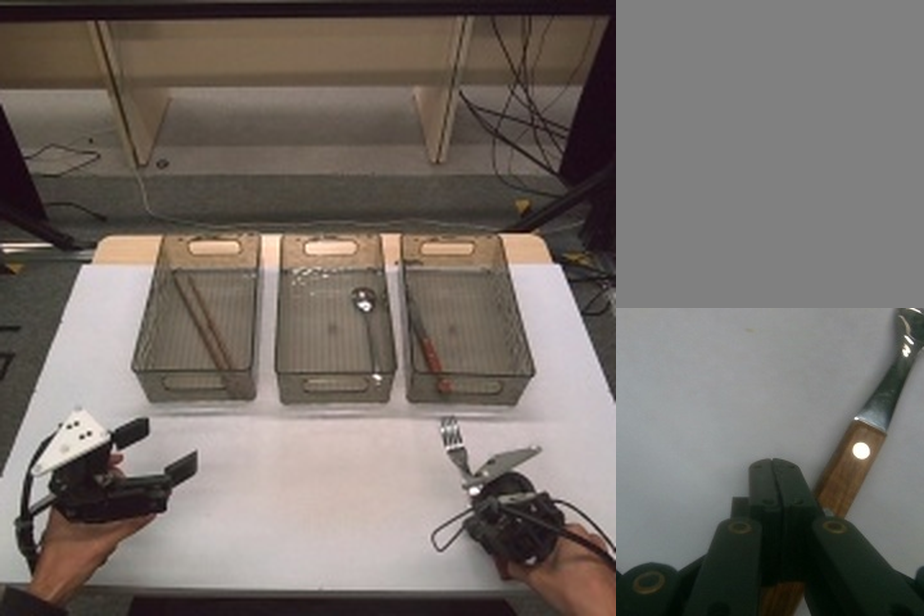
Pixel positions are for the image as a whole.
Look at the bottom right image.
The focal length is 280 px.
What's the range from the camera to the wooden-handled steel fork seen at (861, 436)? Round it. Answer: Around 12 centimeters
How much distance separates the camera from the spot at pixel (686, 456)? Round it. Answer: Around 11 centimeters
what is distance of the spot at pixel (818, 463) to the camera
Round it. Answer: Around 12 centimeters
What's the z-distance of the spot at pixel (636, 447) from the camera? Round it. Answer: Around 11 centimeters
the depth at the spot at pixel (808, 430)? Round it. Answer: Around 12 centimeters
